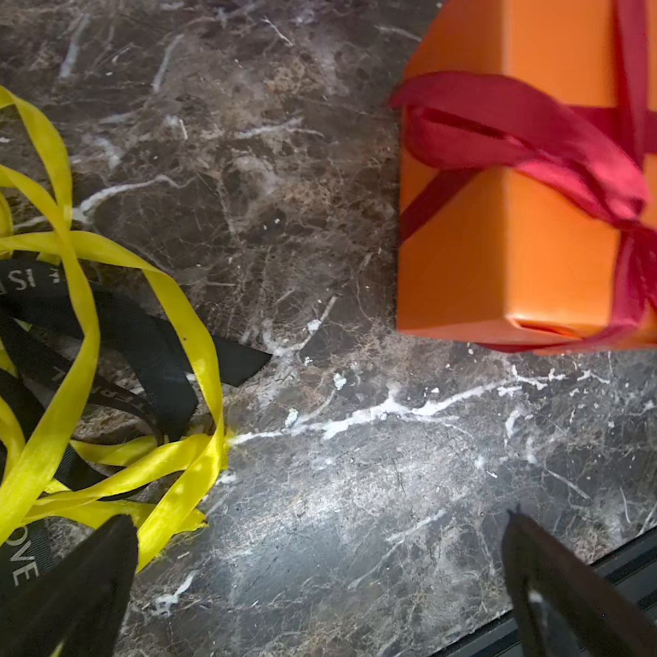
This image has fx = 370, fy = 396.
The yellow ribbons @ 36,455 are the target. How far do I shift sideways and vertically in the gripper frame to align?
Left by 13.6 cm / down by 4.4 cm
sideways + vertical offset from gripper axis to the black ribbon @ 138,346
Left by 10.9 cm / down by 2.2 cm
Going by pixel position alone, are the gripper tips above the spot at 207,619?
Yes
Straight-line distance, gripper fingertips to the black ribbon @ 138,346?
17.4 cm
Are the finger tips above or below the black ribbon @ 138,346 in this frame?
Below
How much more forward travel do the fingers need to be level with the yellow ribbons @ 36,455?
7.0 cm
